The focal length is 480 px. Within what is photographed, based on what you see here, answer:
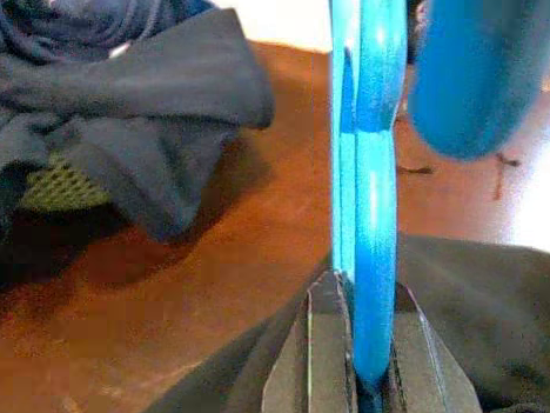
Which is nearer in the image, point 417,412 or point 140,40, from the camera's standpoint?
point 417,412

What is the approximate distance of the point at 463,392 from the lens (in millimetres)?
68

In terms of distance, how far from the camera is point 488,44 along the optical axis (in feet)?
0.198

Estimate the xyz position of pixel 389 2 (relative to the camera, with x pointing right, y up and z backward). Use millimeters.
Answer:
(15, 27, -62)

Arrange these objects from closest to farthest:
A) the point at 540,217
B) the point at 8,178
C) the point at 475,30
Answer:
the point at 475,30 → the point at 8,178 → the point at 540,217

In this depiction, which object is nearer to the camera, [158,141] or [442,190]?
[158,141]

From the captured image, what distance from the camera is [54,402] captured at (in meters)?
0.278

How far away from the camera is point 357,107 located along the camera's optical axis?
0.222ft

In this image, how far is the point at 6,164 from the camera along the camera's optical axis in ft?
0.961

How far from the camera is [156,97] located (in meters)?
0.356

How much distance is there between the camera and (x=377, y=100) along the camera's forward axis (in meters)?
0.066

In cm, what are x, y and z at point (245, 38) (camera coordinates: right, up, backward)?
(-2.7, 15.9, -45.5)

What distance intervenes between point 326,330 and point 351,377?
1.0 centimetres

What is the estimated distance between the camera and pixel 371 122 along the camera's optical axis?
6.7 cm

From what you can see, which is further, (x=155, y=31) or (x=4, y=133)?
(x=155, y=31)

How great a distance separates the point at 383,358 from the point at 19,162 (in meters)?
0.288

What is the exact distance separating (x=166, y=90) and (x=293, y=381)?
325mm

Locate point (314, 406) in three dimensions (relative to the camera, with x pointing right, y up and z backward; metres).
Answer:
(0.006, -0.028, -0.065)

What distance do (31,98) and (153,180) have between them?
10.0cm

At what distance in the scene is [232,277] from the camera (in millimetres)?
351

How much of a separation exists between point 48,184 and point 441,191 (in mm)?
323

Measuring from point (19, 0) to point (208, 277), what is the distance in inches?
11.49

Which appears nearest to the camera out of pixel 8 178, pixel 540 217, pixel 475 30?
pixel 475 30
